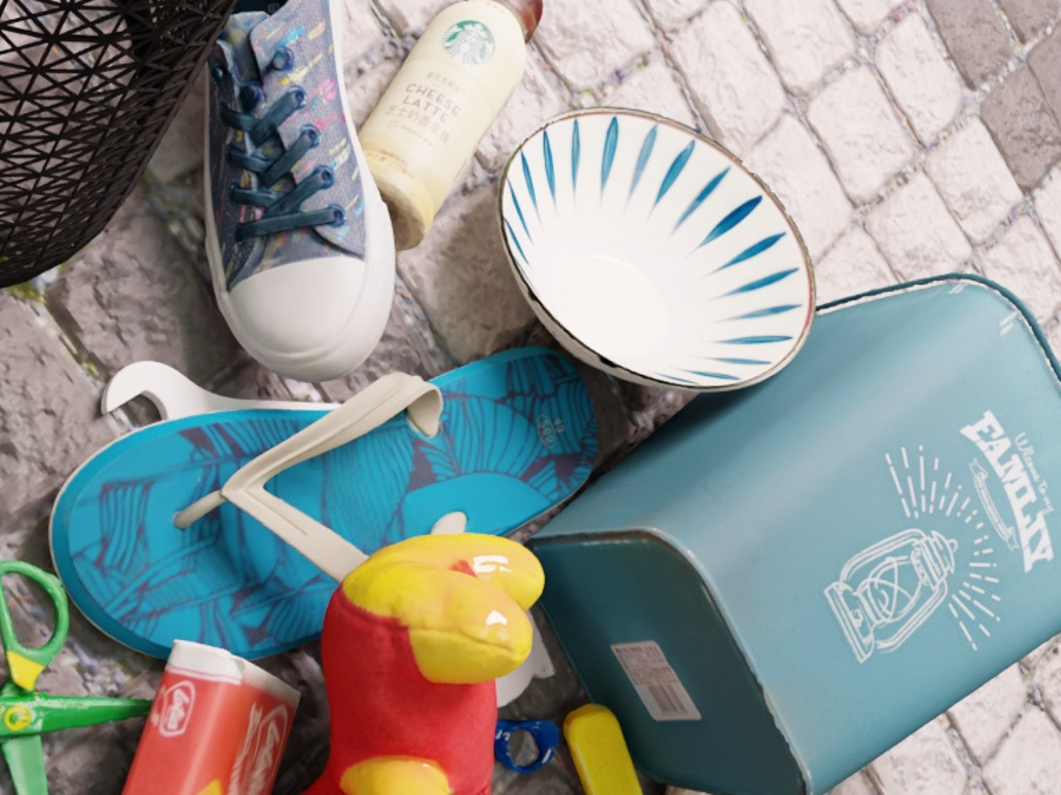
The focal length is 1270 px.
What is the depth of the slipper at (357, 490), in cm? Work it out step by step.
Edges: (54, 569), (595, 462)
True span across the view ~ 25.5 cm
Span in the image = sqrt((595 - 54)**2 + (569 - 462)**2) = 551 px
Depth = focal length * true span / span in the image = 1270 * 25.5 / 551 = 58.8 cm
